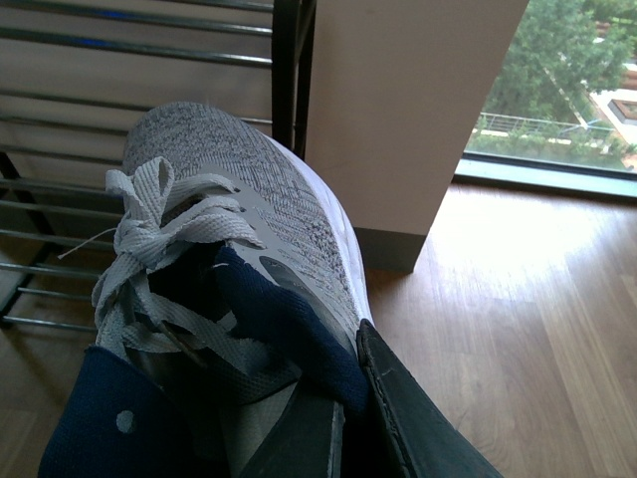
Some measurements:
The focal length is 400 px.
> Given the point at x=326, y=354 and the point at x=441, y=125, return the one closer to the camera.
The point at x=326, y=354 is nearer the lens.
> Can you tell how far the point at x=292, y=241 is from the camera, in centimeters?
12.3 centimetres.
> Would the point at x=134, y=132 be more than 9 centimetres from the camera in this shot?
yes
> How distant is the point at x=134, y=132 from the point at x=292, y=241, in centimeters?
Somewhere around 12.6 centimetres.
